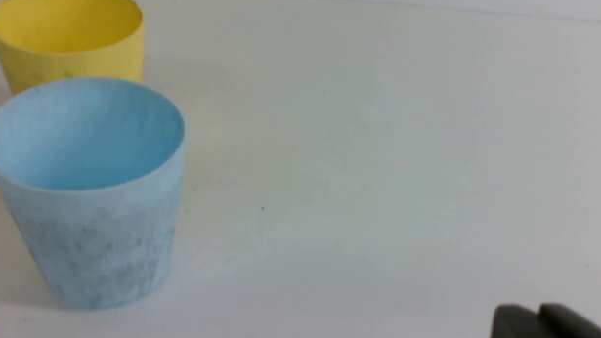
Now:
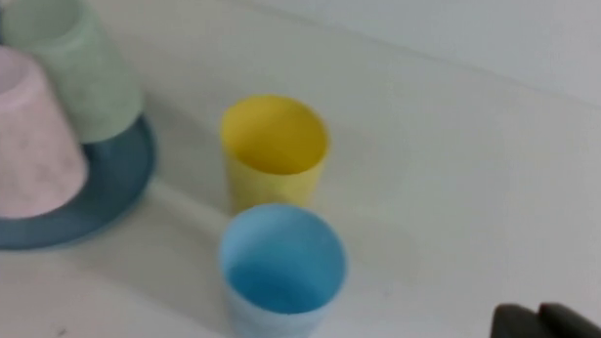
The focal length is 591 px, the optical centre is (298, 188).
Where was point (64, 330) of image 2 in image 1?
out of view
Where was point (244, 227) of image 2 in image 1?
[27, 113]
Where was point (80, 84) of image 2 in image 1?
out of view
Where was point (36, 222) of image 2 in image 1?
out of view
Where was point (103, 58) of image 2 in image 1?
out of view
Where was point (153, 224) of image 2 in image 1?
out of view
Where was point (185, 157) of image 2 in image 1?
out of view
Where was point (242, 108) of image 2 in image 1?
[17, 2]
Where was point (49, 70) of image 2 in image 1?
out of view
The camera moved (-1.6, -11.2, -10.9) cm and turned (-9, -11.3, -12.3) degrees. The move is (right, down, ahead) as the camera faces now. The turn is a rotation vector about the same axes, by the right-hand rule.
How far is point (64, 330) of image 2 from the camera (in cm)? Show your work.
Match in image 1: out of view, so can't triangulate
Depth: about 38.9 cm
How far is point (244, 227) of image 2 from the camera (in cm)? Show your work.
Match in image 1: (27, 113)
Lens distortion: small
Corrected for the turn = (27, 113) rotated by (9, 11.3, 12.3) degrees = (181, -19)
Shift in y = -19 - 227 = -246 px
Pixels from centre = -19 - 188 = -207 px
Depth = (focal length * move down - pixels from centre * move ahead) / shift = (591 * (-11.2) - (-207) * (-10.9)) / (-246) = (-6619.2 - 2256.3) / (-246) = -8875.5 / (-246) = 36.1 cm
